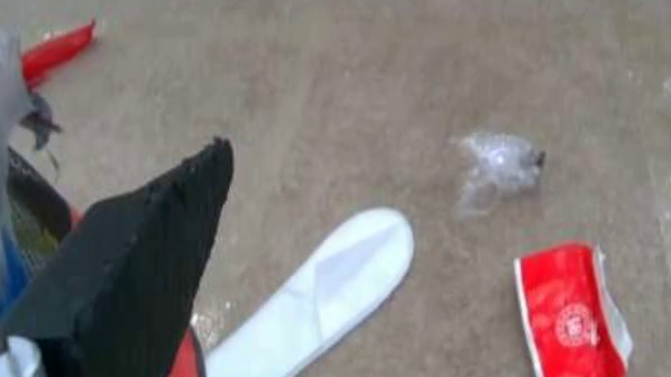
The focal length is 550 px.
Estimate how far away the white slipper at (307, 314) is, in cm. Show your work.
True span ≈ 9.1 cm
Edges: (280, 286), (335, 343)
Span in the image = √((335 − 280)² + (343 − 286)²) = 79 px
Depth = focal length × true span / span in the image = 550 × 9.1 / 79 = 63.4 cm
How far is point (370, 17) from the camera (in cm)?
100.6
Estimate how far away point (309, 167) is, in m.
0.78
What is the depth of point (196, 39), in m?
1.01
